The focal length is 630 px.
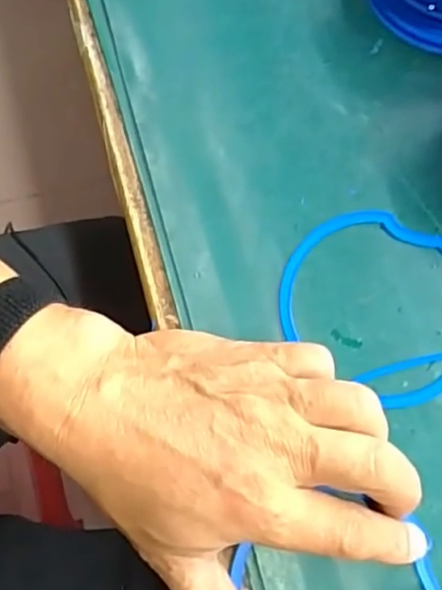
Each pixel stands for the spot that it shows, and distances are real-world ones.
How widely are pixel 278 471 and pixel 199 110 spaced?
0.605 ft

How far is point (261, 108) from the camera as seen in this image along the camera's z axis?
33.2cm

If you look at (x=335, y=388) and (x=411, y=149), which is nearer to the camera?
(x=335, y=388)

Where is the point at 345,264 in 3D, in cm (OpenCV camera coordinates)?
(5.9, -1.5, 31.7)

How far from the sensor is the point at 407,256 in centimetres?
32.2

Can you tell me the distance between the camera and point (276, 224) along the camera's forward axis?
12.47 inches

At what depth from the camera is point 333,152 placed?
0.328m

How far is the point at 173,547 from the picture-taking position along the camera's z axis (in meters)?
0.251

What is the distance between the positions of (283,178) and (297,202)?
0.58 inches

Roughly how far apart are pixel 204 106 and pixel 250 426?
0.168 meters

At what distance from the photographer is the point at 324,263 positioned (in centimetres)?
31.6

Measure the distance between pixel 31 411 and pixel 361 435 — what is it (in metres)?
0.132

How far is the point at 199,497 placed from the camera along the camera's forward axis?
24.2 centimetres

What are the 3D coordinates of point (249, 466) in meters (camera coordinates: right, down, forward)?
(0.010, 0.066, 0.244)

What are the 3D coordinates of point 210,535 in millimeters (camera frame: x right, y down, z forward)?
(-5, 93, 246)

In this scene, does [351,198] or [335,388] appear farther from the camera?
[351,198]

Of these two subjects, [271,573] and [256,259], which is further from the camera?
[256,259]

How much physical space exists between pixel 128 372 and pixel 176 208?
9.3 cm

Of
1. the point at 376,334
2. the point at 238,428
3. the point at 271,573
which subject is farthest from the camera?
the point at 376,334

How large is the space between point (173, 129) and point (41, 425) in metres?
0.163

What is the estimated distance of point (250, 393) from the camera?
0.261 meters

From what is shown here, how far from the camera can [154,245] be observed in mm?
311

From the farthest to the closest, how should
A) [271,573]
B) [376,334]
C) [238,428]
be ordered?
[376,334] → [271,573] → [238,428]
